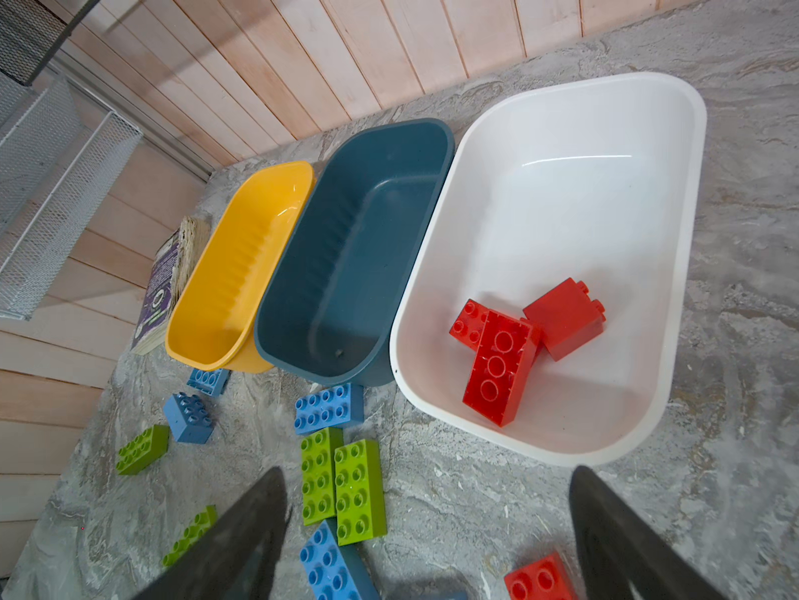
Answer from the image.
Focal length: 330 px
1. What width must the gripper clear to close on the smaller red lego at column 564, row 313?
Approx. 0.037m
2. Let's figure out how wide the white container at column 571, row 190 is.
Approx. 0.162m
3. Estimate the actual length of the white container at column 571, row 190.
Approx. 0.245m
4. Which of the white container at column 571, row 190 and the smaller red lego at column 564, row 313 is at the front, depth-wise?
The smaller red lego
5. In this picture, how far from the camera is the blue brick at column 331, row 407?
Approx. 0.298m
